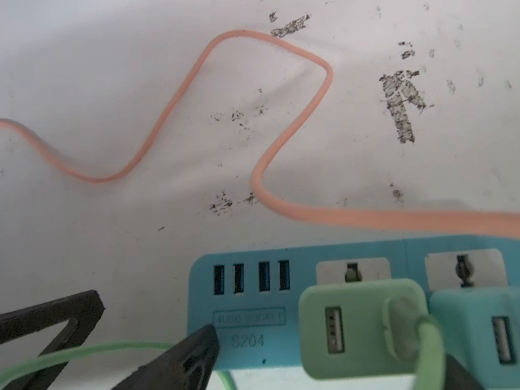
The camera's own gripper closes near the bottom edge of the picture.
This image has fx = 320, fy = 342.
How much left-right adjustment before the fingers are lined up with the blue power strip seen at column 247, row 288? Report lengths in inches.
1.1 inches to the left

How much left-right adjustment before the fingers are lined up with the sage-green cube-shaped USB charger seen at column 342, row 323? Report lengths in inches.
0.4 inches to the right

How far must I push the gripper forward so the fingertips line up with the blue power strip seen at column 247, row 288? Report lengths in inches.
2.1 inches

